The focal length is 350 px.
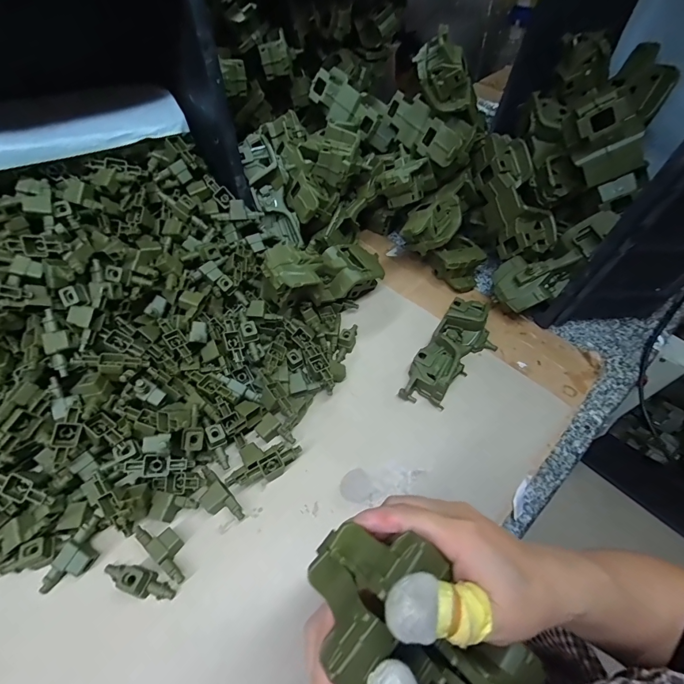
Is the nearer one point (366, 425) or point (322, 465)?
point (322, 465)

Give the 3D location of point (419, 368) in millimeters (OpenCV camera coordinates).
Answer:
(96, 33, 437)

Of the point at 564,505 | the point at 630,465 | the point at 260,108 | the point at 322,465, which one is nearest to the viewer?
the point at 322,465

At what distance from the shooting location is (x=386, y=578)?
19.0 centimetres

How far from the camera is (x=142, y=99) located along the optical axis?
440 mm

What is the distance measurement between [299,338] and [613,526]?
1274 millimetres

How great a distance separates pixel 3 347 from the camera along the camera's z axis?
35.7 cm

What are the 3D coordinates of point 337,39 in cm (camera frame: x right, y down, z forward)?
(-0.8, -58.6, 68.6)

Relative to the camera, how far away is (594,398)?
45.6cm

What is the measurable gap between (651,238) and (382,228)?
14.89 inches

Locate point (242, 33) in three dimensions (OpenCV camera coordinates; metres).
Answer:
(-0.169, -0.523, 0.600)

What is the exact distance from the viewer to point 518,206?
49.8 cm

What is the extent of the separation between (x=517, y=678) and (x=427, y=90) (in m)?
0.627

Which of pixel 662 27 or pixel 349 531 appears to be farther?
pixel 662 27

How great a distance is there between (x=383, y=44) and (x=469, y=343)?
26.76 inches

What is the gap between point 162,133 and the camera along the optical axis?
0.441m

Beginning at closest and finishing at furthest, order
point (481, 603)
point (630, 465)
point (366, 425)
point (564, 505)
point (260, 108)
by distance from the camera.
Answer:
point (481, 603)
point (366, 425)
point (260, 108)
point (630, 465)
point (564, 505)

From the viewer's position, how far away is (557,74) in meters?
0.504

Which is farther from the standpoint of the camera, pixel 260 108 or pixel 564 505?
pixel 564 505

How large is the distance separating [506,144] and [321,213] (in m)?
0.294

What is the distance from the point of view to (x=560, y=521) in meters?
1.206

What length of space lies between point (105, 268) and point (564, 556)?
1.607 feet

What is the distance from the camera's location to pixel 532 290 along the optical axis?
489 millimetres
